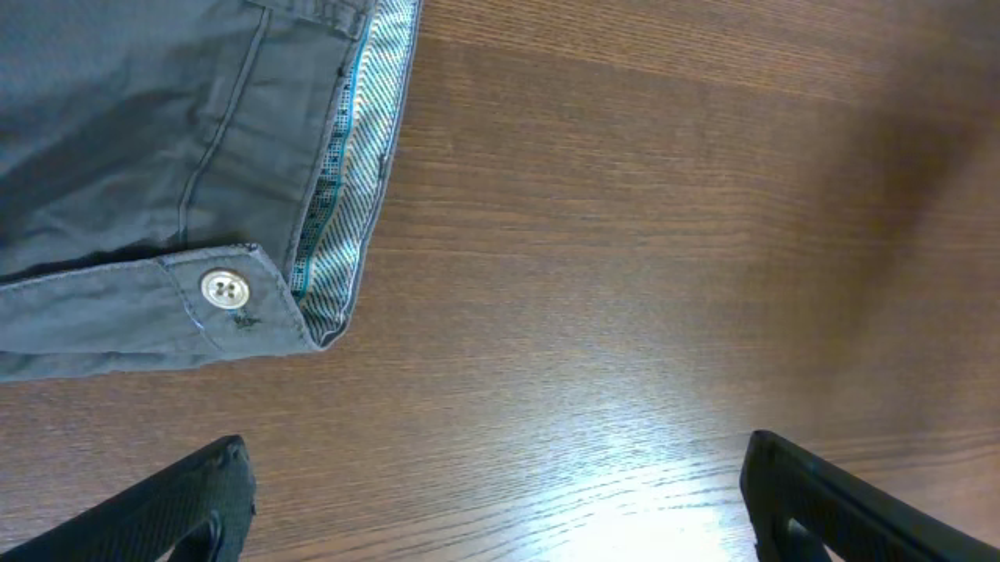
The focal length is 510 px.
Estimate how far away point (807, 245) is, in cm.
33.9
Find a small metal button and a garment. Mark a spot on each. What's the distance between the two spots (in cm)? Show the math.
Small metal button: at (224, 286), depth ≈ 16.8 cm
Garment: at (203, 111), depth ≈ 18.7 cm
Difference in the image plane ≈ 6.8 cm
Depth difference = 18.7 - 16.8 = 1.9 cm
Straight-line distance = √(difference in the image plane² + depth difference²) = √(6.8² + 1.9²) = 7.1 cm
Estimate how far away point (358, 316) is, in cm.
24.2
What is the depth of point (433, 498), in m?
0.262
